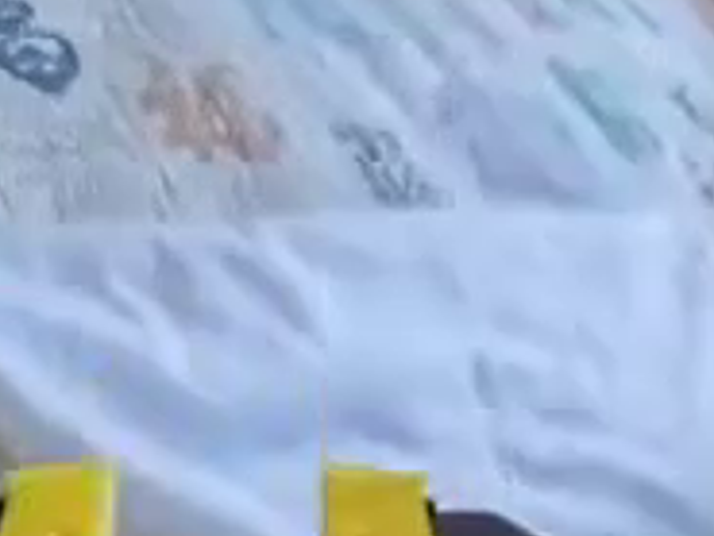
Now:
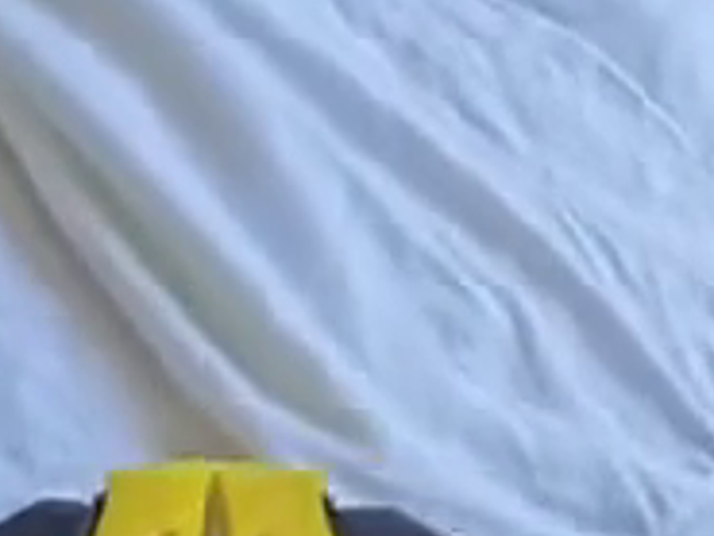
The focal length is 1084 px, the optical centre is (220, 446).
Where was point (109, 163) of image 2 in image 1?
out of view
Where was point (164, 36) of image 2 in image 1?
out of view
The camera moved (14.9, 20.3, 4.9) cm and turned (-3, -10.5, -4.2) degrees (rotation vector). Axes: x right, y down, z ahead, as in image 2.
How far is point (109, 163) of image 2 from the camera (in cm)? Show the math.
Same point in image 1: out of view, so can't triangulate
Depth by eye ≈ 24.6 cm
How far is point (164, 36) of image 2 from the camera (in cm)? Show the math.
Same point in image 1: out of view, so can't triangulate
Depth by eye ≈ 27.5 cm
